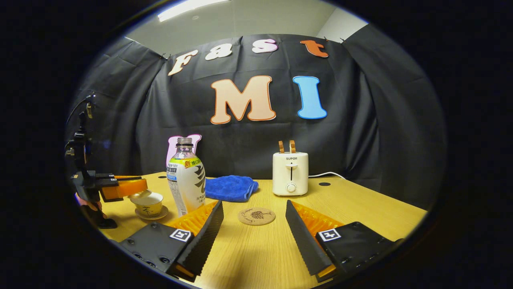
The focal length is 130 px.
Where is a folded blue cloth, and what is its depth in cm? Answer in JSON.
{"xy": [230, 188], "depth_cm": 46.0}
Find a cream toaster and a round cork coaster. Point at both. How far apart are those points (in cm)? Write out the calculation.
Cream toaster: pixel (290, 173), depth ≈ 42.1 cm
Round cork coaster: pixel (256, 216), depth ≈ 29.3 cm
Offset across the image ≈ 15.4 cm
Depth offset = 42.1 − 29.3 = 12.8 cm
Straight-line distance = √(offset across the image² + depth offset²) = √(15.4² + 12.8²) = 20.0 cm
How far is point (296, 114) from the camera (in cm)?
67.1
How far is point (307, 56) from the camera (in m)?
0.634
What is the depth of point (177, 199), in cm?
16.6
